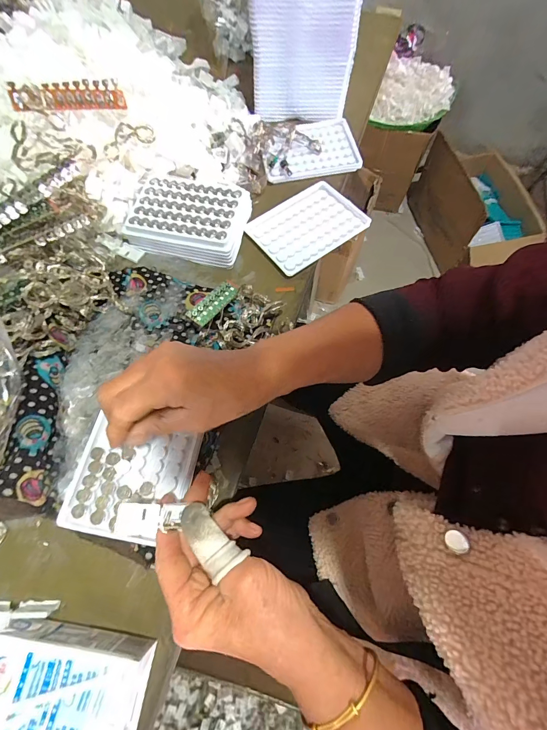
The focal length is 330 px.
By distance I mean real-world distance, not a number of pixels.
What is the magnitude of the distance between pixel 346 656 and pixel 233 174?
0.505m

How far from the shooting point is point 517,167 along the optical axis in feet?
4.235

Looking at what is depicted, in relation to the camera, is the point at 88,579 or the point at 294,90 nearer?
the point at 88,579

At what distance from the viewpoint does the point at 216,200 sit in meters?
0.391

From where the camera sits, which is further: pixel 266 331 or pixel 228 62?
pixel 228 62

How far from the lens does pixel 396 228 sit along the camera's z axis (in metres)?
1.270

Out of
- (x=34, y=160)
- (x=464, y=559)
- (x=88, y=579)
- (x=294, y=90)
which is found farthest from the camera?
(x=294, y=90)

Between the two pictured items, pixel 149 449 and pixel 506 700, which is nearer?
pixel 506 700

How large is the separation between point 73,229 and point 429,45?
1329 mm

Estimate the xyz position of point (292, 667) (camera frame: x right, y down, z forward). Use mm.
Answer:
(11, 181, 199)

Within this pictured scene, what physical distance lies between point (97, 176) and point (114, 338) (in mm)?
200

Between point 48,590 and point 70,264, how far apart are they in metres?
0.313

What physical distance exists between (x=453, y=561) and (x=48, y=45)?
0.681 m

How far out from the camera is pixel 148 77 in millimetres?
441

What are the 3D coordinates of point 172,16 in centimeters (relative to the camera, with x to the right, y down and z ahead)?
(-22.8, -79.2, 75.5)

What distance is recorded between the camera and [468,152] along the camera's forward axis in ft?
4.695

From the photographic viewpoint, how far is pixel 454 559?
0.227 m

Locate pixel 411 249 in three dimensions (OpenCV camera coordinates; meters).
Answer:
(0.512, -0.430, 1.236)

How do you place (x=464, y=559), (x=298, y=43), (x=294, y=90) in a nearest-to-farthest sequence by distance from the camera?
1. (x=464, y=559)
2. (x=298, y=43)
3. (x=294, y=90)

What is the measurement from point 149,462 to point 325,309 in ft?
3.038

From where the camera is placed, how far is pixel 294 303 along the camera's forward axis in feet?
1.248

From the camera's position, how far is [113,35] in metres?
0.447

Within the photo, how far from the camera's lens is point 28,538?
0.966ft
